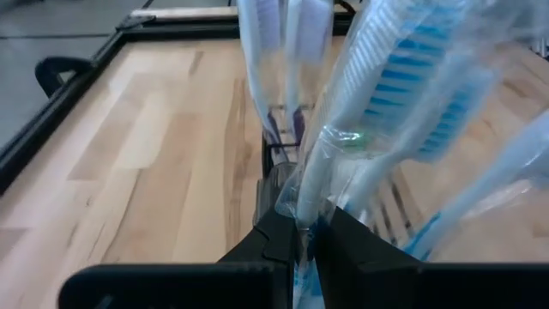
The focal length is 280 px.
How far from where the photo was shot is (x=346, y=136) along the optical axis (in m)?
0.082

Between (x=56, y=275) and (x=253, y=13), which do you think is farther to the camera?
(x=56, y=275)

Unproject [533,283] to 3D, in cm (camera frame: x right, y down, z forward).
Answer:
(3.3, 1.6, 3.5)

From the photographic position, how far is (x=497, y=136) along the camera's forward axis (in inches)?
14.59

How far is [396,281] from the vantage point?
0.043m

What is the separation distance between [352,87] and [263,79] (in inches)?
2.61

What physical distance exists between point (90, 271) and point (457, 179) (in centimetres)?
36.9

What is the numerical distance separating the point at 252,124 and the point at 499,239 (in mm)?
297

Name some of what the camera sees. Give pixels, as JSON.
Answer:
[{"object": "plastic-wrapped blue-and-white toothbrush", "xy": [377, 112]}]

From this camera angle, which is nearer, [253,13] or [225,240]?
[253,13]

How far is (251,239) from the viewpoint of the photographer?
2.72 inches

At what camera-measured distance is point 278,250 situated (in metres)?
0.063

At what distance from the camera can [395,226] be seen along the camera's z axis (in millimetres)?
281

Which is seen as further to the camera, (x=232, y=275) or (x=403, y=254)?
(x=403, y=254)

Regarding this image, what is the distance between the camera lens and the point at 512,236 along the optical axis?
0.860 ft

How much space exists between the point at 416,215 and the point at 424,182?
48mm

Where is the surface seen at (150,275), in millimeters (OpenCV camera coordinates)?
(-16, 15, 35)

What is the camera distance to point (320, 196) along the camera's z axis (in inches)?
3.49
